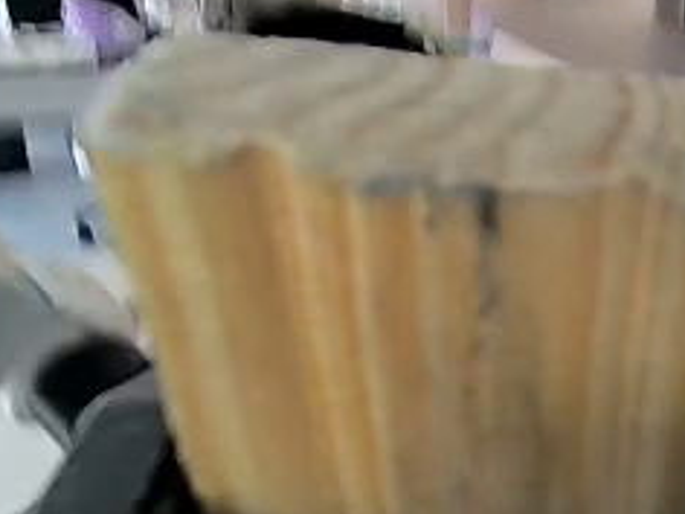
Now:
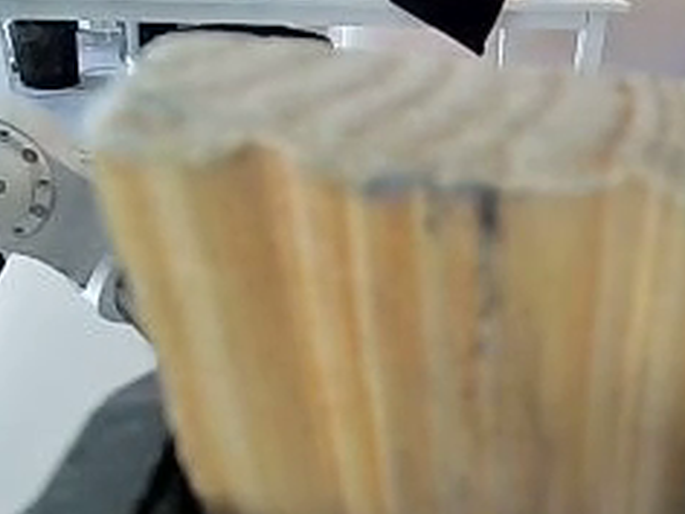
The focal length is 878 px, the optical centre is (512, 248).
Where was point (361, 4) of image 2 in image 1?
hidden
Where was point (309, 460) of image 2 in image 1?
on the gripper
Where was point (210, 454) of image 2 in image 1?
on the gripper
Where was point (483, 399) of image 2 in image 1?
moved
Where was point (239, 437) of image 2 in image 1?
on the gripper
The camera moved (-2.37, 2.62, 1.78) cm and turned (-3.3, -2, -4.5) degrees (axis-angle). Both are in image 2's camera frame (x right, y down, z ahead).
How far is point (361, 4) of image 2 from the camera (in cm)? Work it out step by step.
Same point in image 1: hidden, so can't triangulate
Estimated depth ≈ 132.1 cm
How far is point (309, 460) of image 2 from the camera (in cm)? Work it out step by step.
Same point in image 1: it moves with the camera, so can't triangulate
Estimated depth ≈ 6.5 cm
